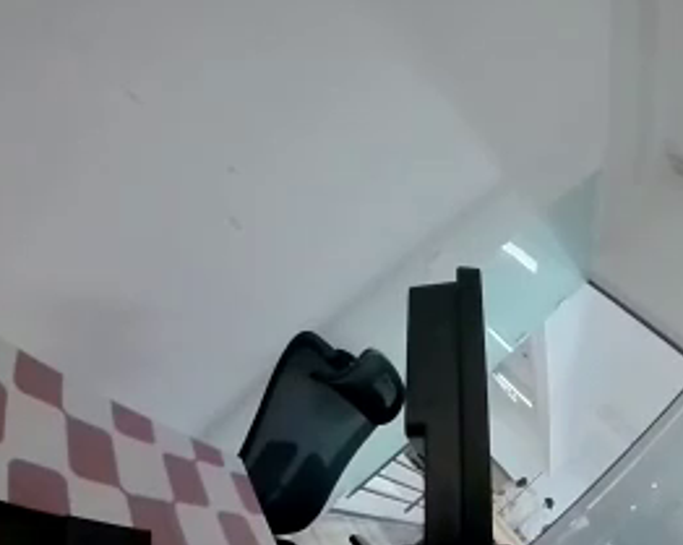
> How much larger is the depth of point (647, 152) than that of point (553, 165)? Roughly is fine.
0.5 m
> Hey, which is nearer the camera, point (204, 147) or point (655, 447)?
point (204, 147)
> Depth reading at point (517, 249)? Roughly is fine.
1.7 m
> Judge whether point (538, 353) lies more than 2 m away from the camera.
yes
> Depth reading at point (681, 363)? Roughly is fine.
1.7 m
